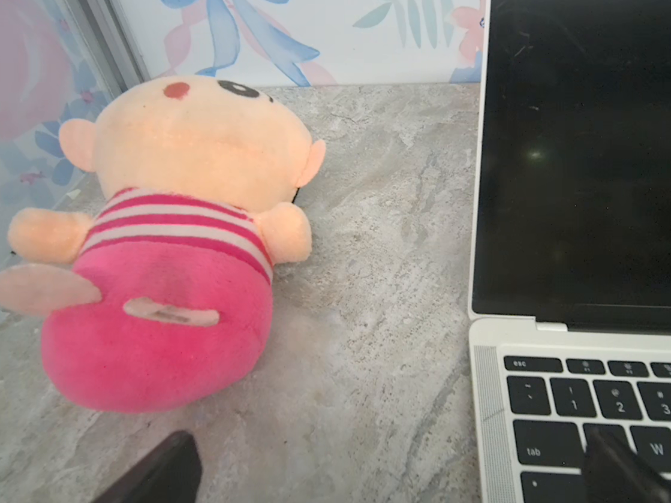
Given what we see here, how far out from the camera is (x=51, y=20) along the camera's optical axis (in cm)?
39.4

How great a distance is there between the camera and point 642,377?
0.554ft

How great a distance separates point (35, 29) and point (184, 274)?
1.133ft

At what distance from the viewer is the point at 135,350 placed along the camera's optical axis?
16.5 cm

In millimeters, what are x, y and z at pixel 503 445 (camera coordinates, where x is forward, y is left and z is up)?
(163, -70, -74)

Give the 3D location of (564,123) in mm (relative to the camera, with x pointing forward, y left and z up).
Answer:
(162, -101, 53)

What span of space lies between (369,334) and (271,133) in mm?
117

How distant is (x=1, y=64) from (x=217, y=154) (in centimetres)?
27.0

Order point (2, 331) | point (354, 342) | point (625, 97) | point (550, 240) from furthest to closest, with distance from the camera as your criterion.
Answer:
1. point (2, 331)
2. point (354, 342)
3. point (550, 240)
4. point (625, 97)

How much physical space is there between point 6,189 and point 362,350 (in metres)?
0.326

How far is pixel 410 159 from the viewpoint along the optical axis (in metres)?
0.317

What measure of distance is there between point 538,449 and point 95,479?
186 mm

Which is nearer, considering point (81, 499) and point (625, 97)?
point (625, 97)

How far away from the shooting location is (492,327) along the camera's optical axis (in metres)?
0.199

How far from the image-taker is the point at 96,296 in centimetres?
16.7

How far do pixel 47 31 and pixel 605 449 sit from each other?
1.625 feet

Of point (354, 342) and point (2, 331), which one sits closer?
point (354, 342)

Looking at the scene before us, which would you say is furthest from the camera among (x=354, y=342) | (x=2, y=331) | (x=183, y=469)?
(x=2, y=331)

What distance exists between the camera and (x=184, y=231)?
0.617 feet

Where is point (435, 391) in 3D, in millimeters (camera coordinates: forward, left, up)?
(186, -47, -60)

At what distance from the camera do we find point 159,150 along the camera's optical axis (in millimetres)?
209

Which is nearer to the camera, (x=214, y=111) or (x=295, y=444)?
(x=295, y=444)

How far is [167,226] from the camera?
0.190 metres
